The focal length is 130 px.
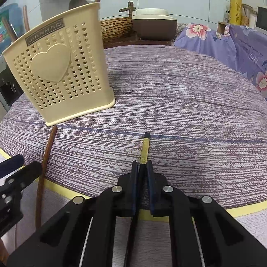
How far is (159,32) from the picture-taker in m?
0.459

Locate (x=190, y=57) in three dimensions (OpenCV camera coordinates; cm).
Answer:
(16.9, -23.5, 30.6)

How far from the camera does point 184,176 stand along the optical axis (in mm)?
117

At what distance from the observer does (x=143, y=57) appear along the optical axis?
32.1 centimetres

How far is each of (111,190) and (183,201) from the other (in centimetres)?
4.6

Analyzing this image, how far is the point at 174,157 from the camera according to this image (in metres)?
0.132

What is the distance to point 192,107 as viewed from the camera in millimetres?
174

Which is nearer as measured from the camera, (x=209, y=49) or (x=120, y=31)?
(x=209, y=49)

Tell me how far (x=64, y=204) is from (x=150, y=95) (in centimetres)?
20.1

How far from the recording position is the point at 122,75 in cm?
25.6

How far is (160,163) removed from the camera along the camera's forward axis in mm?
130

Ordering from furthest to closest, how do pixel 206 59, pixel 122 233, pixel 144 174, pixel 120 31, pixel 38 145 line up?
pixel 120 31 > pixel 206 59 > pixel 38 145 > pixel 144 174 > pixel 122 233

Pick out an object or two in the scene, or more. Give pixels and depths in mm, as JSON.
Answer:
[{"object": "brown chopstick", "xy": [48, 147], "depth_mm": 153}]

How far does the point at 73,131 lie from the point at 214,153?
192 millimetres

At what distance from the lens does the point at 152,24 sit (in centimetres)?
42.6

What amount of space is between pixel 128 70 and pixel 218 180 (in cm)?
27.8

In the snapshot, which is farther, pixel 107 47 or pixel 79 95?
pixel 107 47

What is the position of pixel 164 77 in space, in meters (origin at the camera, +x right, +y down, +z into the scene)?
(0.061, -0.114, 0.234)
